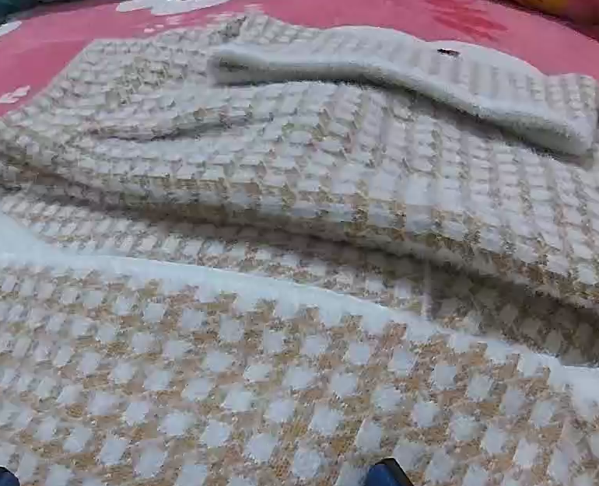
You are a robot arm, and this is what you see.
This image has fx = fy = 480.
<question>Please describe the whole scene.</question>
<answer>A fuzzy knit garment with a beige-and-white houndstooth-like check and white trim fills most of the view. It lies partly folded on a pink patterned surface. Two dark blue tips, likely from the gripper, show at the bottom edge.</answer>
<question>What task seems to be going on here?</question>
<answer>Folding or handling a knit garment</answer>
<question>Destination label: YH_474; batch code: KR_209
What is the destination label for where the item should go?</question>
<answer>YH_474</answer>
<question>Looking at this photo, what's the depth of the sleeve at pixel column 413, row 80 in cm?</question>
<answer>23.3 cm.</answer>
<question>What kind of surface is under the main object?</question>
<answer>It is a pink cloth-like surface with white and red patterns.</answer>
